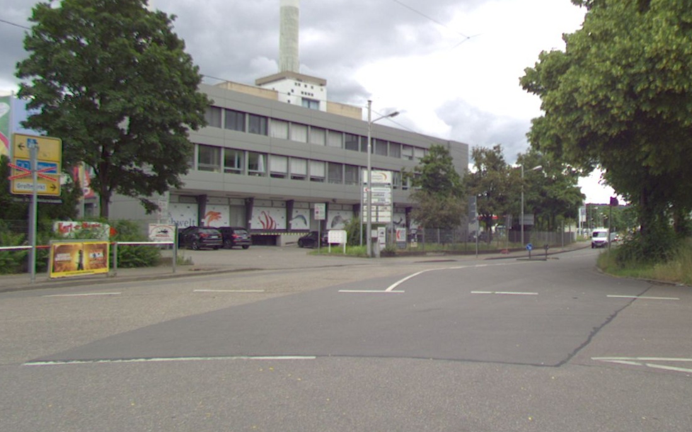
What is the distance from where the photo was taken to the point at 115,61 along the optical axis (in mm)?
23117

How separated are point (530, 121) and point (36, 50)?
62.1 ft

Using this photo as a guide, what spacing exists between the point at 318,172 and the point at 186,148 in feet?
118

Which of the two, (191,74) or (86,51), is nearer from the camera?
(86,51)

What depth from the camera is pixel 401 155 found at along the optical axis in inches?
2782

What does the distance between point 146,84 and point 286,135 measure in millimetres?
33585

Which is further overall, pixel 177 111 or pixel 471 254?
pixel 471 254

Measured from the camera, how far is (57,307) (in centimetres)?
1197

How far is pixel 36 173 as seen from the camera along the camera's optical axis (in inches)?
798

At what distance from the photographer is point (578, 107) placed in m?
18.0

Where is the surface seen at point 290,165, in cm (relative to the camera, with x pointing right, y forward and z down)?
(-486, 5778, -452)

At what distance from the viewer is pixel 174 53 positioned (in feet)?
87.4

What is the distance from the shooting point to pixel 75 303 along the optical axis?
41.3ft

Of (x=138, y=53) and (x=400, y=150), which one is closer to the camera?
(x=138, y=53)

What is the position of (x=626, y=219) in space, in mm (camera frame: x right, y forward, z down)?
(12640, 27076, 177)

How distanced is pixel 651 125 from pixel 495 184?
38634 mm

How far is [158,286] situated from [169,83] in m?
9.49

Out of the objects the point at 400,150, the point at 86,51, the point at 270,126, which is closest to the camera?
the point at 86,51

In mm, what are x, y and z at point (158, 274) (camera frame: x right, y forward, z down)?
(-6061, 21710, 1860)

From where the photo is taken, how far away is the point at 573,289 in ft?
50.3

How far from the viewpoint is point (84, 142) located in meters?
25.1

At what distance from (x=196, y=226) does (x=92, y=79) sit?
30124mm

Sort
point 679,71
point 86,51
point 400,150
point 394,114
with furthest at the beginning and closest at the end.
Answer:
point 400,150 > point 394,114 > point 86,51 > point 679,71
